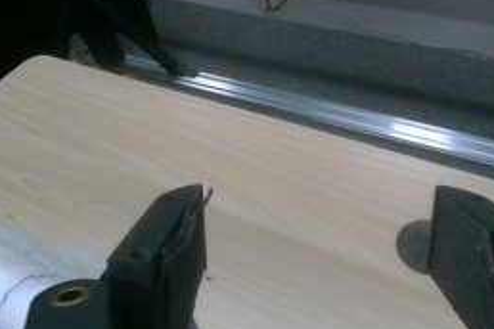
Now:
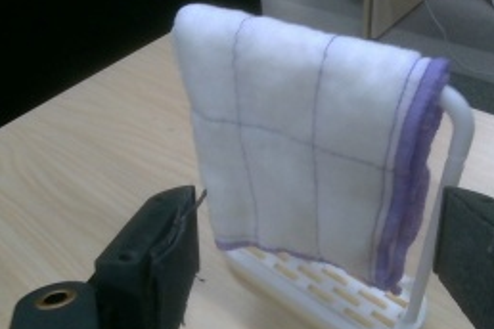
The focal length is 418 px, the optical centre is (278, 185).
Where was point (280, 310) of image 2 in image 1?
out of view
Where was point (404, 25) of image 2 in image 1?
out of view
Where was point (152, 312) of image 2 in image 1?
on the gripper
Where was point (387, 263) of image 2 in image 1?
out of view
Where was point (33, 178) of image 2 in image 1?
out of view
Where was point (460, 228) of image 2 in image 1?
on the gripper
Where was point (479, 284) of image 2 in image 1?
on the gripper
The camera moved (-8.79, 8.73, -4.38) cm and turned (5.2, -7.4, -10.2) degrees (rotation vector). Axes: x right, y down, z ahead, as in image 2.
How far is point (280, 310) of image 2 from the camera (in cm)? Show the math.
Match in image 1: out of view, so can't triangulate
Estimated depth ≈ 30.4 cm
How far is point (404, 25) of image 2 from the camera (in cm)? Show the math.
Match in image 1: out of view, so can't triangulate
Estimated depth ≈ 180.3 cm
